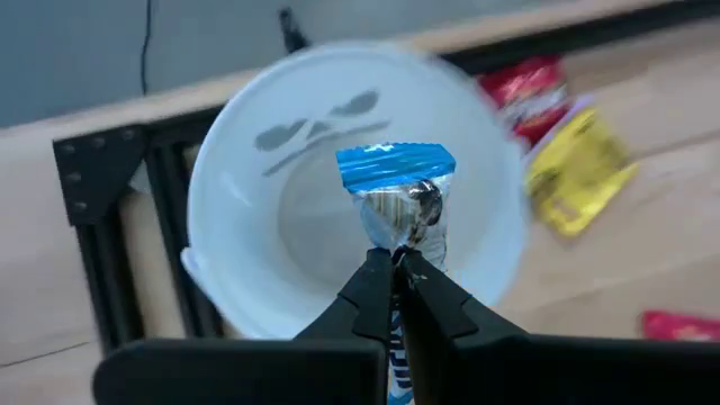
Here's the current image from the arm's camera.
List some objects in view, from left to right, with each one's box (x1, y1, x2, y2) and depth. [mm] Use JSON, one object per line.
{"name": "black metal frame", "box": [54, 0, 720, 352], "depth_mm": 242}
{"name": "white plastic bowl", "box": [182, 44, 526, 339], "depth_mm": 244}
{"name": "red snack packet", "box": [477, 56, 570, 146], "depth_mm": 270}
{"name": "yellow snack packet", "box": [525, 108, 638, 236], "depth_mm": 271}
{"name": "red snack packet", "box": [641, 310, 720, 342], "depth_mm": 276}

